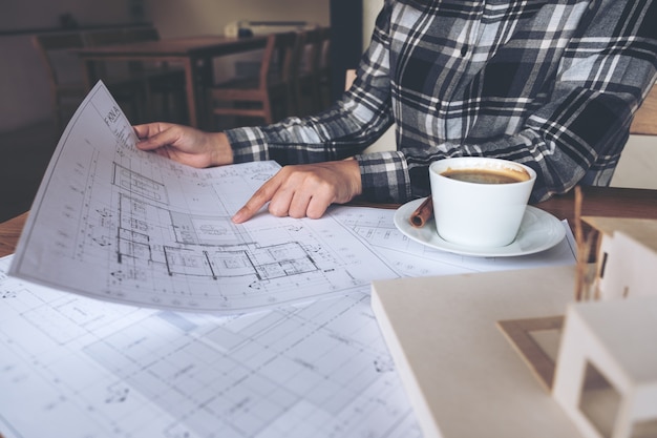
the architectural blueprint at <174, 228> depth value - 75cm
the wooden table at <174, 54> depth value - 314cm
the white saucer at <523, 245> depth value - 74cm
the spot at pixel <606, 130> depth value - 90cm
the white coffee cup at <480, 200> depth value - 71cm
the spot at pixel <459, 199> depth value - 72cm
